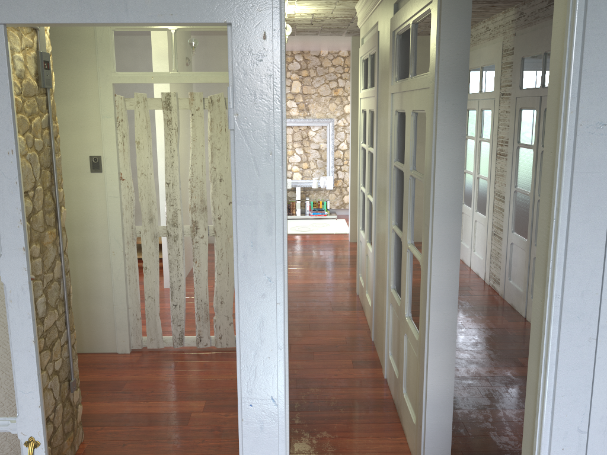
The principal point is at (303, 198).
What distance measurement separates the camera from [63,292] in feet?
9.60

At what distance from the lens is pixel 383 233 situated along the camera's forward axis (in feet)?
13.1

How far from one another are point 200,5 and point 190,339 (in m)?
3.65

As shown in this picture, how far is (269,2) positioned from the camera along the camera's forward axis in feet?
3.91

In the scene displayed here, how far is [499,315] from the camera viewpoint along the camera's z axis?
5083mm

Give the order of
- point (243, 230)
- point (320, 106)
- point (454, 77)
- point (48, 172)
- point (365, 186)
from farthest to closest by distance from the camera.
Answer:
point (320, 106) > point (365, 186) > point (48, 172) > point (454, 77) > point (243, 230)

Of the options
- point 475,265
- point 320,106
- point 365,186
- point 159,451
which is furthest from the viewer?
point 320,106

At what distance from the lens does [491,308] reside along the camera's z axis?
526cm

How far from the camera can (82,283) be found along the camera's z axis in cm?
424

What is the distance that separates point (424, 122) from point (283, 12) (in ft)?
21.8

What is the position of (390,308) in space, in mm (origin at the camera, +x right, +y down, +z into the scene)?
(620, 786, 3723)

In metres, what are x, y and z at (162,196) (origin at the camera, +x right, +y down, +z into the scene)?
(-1.54, -0.02, 5.73)

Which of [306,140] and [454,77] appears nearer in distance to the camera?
[454,77]

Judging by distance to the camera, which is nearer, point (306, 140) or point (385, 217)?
point (385, 217)

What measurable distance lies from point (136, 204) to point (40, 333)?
525cm

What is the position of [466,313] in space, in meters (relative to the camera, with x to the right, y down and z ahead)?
(1.60, 1.13, 5.13)

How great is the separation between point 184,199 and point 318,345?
8.68ft

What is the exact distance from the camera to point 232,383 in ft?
12.6

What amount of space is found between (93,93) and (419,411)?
317cm

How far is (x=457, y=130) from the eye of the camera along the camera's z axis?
2441 millimetres

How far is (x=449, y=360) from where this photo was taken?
2636 mm

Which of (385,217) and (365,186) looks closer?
(385,217)

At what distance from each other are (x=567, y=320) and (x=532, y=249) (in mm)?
3805
